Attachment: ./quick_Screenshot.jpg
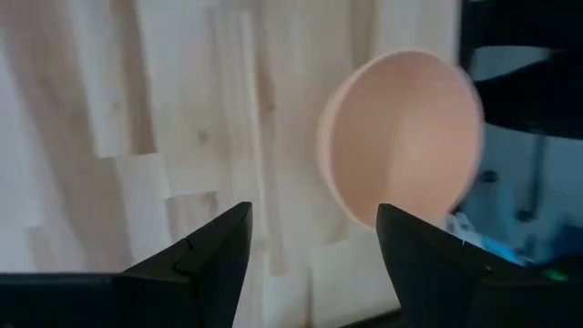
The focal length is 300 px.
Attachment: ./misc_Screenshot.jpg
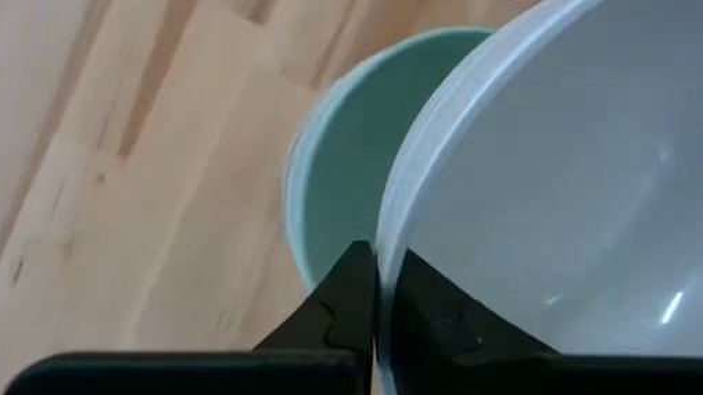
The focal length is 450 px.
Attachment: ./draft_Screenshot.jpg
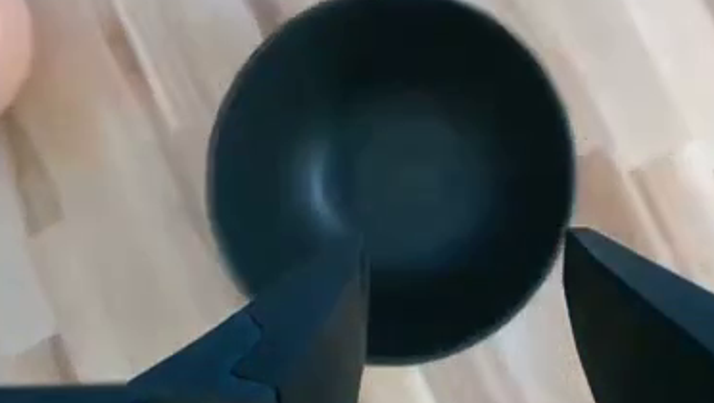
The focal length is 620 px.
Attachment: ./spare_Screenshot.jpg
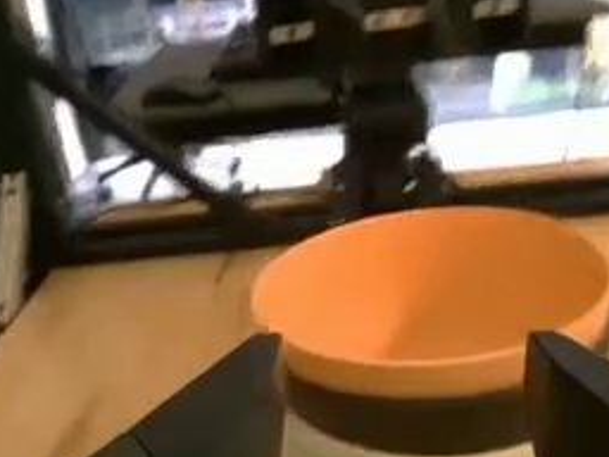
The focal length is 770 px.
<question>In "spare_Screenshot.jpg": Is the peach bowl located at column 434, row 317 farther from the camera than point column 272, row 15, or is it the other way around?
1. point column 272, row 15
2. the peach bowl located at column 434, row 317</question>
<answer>1</answer>
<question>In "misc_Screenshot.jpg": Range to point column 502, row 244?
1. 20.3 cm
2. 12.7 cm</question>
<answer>2</answer>
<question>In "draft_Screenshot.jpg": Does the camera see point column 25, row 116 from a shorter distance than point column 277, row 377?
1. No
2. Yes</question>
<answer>1</answer>
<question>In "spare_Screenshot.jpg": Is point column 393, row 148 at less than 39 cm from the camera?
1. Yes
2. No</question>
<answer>2</answer>
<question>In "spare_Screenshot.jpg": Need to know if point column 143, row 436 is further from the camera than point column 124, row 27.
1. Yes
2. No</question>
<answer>2</answer>
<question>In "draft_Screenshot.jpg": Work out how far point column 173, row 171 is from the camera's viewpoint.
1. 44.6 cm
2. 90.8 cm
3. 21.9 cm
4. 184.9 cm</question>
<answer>1</answer>
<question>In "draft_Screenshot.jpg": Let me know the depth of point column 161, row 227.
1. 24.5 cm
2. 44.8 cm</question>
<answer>2</answer>
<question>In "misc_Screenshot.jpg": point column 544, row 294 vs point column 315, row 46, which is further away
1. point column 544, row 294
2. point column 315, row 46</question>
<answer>2</answer>
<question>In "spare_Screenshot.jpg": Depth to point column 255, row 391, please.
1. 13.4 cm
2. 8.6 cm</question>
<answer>2</answer>
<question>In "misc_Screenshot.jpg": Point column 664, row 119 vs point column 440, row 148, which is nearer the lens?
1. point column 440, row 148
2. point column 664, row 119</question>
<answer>1</answer>
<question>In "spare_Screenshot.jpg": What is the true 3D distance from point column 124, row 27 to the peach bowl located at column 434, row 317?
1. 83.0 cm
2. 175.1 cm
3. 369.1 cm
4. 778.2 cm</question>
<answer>3</answer>
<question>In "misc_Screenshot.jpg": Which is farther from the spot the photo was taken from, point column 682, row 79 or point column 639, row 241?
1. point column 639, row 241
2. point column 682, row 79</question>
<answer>1</answer>
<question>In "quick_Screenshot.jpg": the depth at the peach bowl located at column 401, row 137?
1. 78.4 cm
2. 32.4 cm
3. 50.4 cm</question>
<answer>2</answer>
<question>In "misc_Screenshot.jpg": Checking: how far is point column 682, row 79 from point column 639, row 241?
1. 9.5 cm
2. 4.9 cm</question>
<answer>2</answer>
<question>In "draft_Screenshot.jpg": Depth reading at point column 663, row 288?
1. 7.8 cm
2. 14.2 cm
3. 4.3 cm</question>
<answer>1</answer>
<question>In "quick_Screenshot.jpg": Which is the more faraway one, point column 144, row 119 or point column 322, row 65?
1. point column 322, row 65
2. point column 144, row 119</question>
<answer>1</answer>
